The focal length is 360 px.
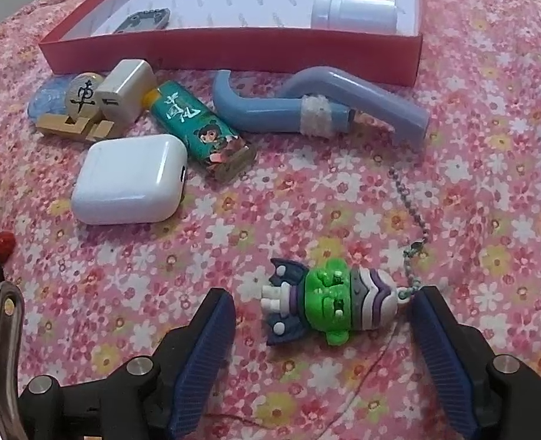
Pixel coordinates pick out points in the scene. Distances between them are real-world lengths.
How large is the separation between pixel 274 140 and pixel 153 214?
0.215ft

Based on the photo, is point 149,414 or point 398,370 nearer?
point 149,414

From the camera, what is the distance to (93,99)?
19.1 cm

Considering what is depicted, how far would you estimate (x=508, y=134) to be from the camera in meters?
0.144

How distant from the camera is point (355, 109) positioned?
0.148 meters

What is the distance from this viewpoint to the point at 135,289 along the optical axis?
0.138 m

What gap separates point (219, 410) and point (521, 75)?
0.220m

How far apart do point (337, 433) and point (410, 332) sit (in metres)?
0.042

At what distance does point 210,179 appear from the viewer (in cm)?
16.2

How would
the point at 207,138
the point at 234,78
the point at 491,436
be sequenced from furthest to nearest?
1. the point at 234,78
2. the point at 207,138
3. the point at 491,436

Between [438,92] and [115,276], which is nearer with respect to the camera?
[115,276]

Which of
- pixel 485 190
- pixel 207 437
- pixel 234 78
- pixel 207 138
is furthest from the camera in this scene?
pixel 234 78

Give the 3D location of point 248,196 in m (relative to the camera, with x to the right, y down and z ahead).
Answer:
(-0.009, -0.010, 0.154)

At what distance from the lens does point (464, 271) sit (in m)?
0.118

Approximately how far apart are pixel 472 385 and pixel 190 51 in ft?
0.697

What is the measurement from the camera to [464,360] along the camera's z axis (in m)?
0.072

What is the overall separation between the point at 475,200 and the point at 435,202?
18 mm

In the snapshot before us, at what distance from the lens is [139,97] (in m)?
0.187

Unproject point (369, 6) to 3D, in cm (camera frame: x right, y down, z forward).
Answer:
(4.6, -10.7, 15.4)

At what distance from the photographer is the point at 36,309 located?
0.137m

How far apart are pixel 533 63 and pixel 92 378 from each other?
0.266 metres

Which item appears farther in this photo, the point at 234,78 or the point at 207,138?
the point at 234,78

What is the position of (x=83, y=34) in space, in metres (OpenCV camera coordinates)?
(-0.175, -0.159, 0.263)
